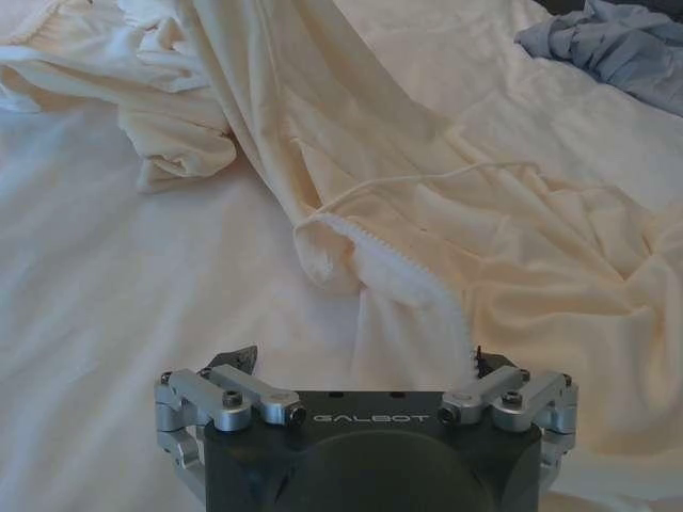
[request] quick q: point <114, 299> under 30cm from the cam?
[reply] yes
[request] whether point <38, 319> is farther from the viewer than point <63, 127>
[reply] no
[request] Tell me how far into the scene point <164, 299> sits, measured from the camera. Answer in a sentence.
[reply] In this image, the depth of point <164, 299> is roughly 23.6cm.
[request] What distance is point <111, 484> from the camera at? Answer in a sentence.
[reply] The camera is separated from point <111, 484> by 17.6cm.
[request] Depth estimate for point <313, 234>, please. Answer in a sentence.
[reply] The camera sees point <313, 234> at a depth of 25.8cm.
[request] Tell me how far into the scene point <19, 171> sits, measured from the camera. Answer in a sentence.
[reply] The distance between the lens and point <19, 171> is 27.5cm.
